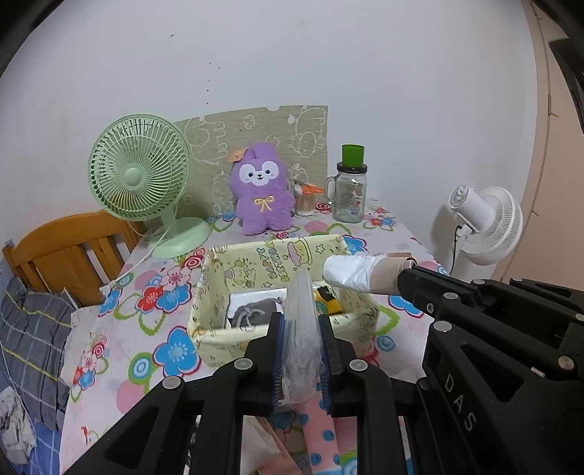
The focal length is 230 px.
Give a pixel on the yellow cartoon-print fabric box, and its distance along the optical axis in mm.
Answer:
(219, 337), 198 mm

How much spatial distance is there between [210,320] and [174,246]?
0.305 meters

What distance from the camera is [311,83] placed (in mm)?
505

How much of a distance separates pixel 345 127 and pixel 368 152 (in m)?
0.102

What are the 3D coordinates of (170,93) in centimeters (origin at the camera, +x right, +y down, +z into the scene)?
(-30.6, -37.3, 45.3)

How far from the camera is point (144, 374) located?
24.1 cm

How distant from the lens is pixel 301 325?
4.38 inches

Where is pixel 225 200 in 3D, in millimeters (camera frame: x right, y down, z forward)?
(-186, -105, 634)

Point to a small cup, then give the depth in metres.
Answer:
(305, 200), 0.586 metres

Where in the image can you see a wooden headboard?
(62,247)

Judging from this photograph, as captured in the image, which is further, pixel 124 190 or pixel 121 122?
pixel 124 190

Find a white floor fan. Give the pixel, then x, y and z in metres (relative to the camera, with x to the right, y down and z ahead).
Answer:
[485, 220], at (0.619, -0.071, 0.561)

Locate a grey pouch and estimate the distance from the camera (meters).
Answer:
(253,310), 0.273 meters

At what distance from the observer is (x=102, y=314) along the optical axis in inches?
13.07

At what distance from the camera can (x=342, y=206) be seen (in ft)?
1.809

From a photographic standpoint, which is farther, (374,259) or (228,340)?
(228,340)

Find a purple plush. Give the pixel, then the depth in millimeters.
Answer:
(261,190), 516 millimeters

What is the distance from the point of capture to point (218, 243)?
1.714 ft

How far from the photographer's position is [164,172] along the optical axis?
0.368 meters

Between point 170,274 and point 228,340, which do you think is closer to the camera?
point 228,340

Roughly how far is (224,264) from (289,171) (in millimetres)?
373

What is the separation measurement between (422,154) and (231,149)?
581 mm

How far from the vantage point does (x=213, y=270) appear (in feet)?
1.009
